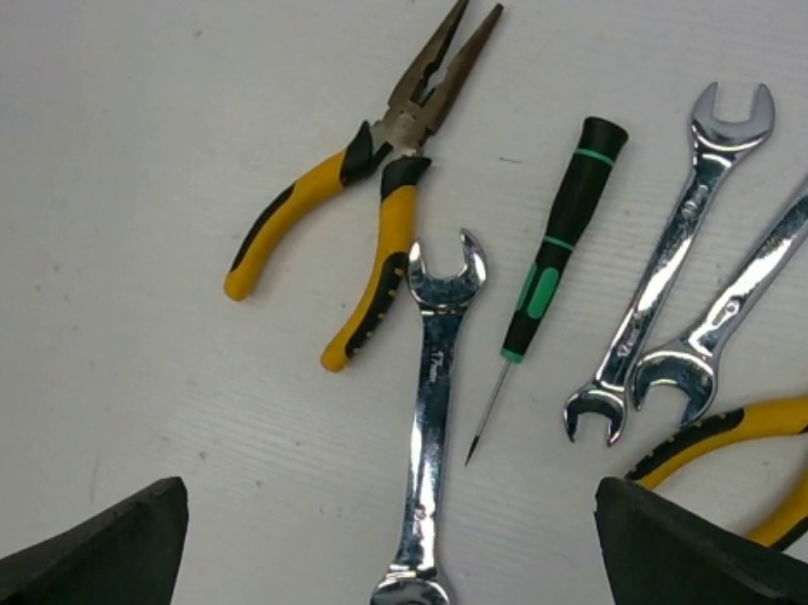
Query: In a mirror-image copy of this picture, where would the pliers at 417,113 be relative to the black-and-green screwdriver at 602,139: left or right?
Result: Right
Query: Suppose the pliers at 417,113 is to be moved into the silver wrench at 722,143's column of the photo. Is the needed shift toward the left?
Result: No
